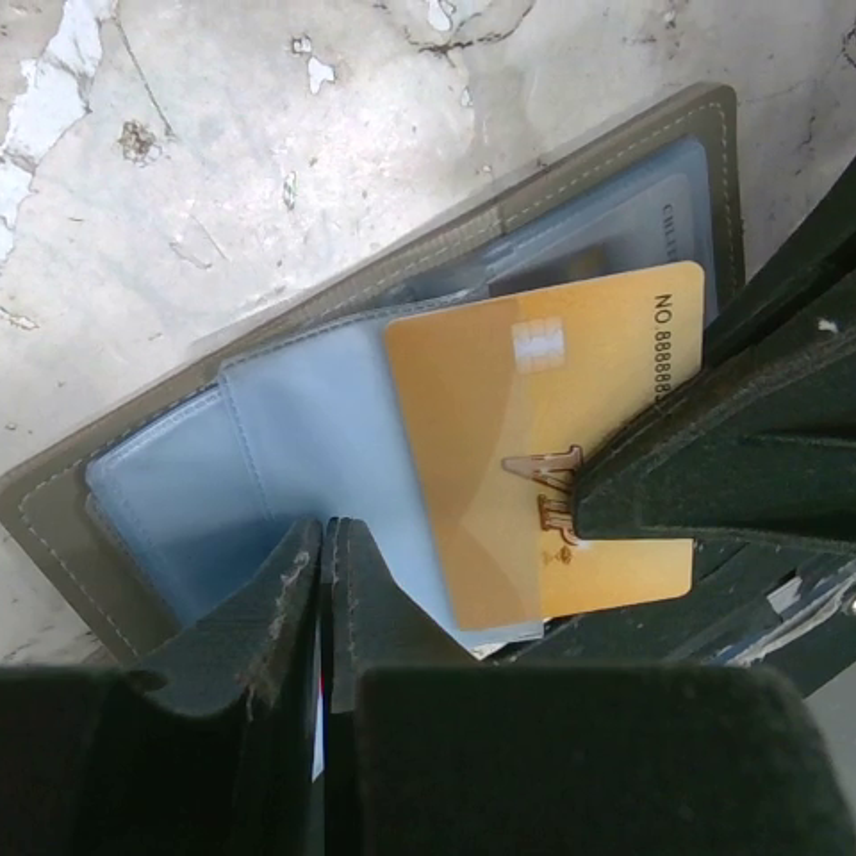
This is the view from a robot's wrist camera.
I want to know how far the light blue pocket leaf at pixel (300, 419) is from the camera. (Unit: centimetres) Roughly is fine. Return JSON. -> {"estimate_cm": 14}
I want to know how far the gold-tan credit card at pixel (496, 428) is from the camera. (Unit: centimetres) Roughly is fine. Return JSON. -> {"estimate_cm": 15}
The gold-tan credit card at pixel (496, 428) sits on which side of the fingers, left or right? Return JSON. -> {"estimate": "right"}
